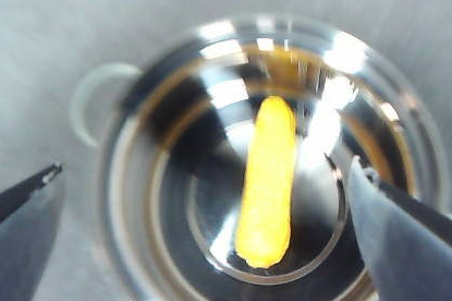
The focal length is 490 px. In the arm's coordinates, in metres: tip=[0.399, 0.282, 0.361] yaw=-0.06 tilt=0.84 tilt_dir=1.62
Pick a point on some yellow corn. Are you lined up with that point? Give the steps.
Yellow corn: pixel (264, 219)
Where the gripper would land if lowered straight down: (257, 287)
Offset right in the picture ≈ 0.007 m
Offset up in the picture ≈ 0.043 m
Picture right, in the arm's axes = (cos(yaw), sin(yaw)) = (cos(-0.06), sin(-0.06)) = (0.998, -0.060)
Picture up, in the arm's axes = (-sin(yaw), cos(yaw)) = (0.060, 0.998)
Move = offset right × picture right + offset up × picture up = 0.007 × (0.998, -0.060) + 0.043 × (0.060, 0.998) = (0.010, 0.042) m
Goal = tip + move = (0.399, 0.282) + (0.010, 0.042) = (0.409, 0.324) m
Distance to move = √(0.010² + 0.042²) = 0.043 m
Lined up (within 0.02 m)? 0.043 ≥ 0.02, so no
